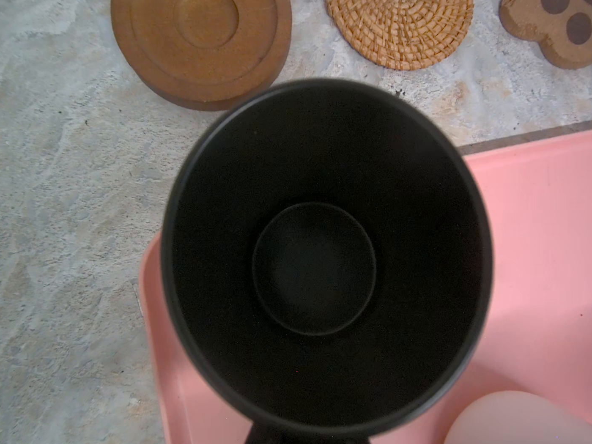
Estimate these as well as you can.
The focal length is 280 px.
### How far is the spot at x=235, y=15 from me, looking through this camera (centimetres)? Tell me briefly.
Roughly 19.1cm from the viewpoint.

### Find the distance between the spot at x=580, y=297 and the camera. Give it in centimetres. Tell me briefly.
Roughly 19.1cm.

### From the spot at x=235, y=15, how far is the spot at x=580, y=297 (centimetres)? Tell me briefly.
They're about 29.1cm apart.

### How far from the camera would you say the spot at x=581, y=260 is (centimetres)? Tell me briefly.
The depth is 19.4cm.

